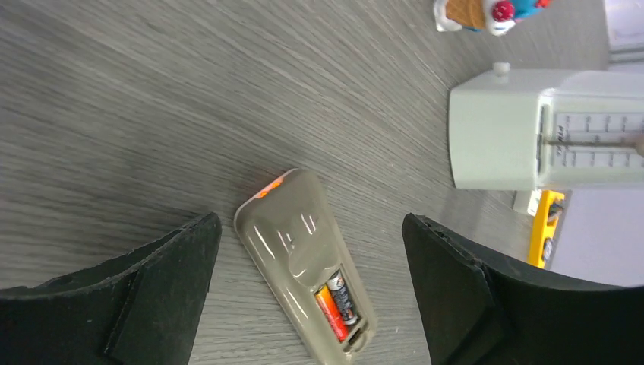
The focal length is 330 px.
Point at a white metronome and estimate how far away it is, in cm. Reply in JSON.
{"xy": [546, 125], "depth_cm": 24.4}
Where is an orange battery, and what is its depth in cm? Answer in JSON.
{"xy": [323, 296], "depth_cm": 18.0}
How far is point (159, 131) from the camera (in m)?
0.130
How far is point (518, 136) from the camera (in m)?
0.246
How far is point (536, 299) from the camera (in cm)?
6.4
